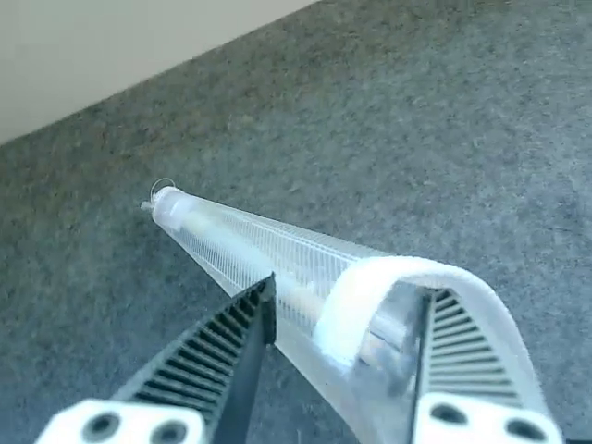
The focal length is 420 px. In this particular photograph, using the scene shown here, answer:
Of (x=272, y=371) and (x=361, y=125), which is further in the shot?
(x=361, y=125)

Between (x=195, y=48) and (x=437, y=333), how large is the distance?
420 millimetres

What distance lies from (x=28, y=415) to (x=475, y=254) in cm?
34.7

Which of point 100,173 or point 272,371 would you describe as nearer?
point 272,371

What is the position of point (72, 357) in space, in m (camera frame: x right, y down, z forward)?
(-0.170, 0.102, 0.316)

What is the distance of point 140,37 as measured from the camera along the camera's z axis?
403 millimetres

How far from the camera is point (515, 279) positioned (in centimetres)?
29.7

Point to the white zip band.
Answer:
(370, 282)

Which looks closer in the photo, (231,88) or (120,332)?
(120,332)

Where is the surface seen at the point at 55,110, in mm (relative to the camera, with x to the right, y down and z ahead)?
(-244, -111, 422)

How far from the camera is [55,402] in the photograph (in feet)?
1.000

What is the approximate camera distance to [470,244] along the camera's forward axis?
1.019 ft

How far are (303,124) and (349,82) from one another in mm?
59

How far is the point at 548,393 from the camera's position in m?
0.269

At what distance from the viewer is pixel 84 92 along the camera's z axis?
423mm

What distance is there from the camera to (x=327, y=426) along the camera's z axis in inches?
10.89

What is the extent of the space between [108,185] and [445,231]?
28.5 centimetres

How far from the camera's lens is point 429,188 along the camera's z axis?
0.332 m

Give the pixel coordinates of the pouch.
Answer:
[251,244]
